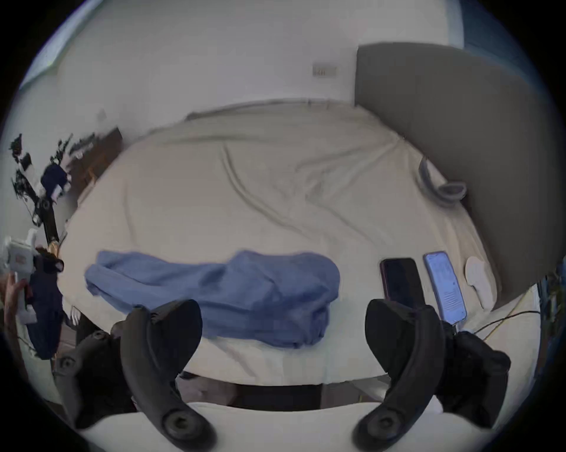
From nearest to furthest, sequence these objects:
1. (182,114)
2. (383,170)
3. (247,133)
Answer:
1. (383,170)
2. (247,133)
3. (182,114)

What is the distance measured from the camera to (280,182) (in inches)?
16.69

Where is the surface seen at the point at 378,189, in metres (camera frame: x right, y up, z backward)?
(0.252, 0.098, -0.393)

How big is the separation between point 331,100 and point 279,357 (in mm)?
1500

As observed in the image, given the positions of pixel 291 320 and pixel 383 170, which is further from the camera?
pixel 383 170

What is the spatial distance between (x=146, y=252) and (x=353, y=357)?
0.477 m

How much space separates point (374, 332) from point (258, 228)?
0.292 meters

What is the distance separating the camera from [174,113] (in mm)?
1011

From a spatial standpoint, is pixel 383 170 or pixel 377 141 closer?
pixel 383 170

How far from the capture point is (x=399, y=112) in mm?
531

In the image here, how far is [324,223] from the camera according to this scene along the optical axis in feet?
1.112

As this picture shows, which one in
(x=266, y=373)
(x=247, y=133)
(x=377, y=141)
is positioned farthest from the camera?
(x=247, y=133)

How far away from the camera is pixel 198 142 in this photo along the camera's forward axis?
656mm

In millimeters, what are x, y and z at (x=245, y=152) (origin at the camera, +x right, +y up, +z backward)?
(-131, 258, -538)

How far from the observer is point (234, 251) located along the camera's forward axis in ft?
1.018

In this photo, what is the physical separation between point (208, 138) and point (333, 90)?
3.312 feet

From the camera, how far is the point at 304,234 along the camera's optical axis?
1.066 ft

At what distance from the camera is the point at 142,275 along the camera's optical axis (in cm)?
27.7

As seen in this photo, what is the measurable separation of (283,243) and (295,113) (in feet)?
2.692

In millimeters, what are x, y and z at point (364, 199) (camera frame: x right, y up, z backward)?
(197, 67, -374)

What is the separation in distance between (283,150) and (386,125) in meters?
0.626

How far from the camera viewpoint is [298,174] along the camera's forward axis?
17.37 inches

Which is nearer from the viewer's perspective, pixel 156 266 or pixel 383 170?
pixel 156 266
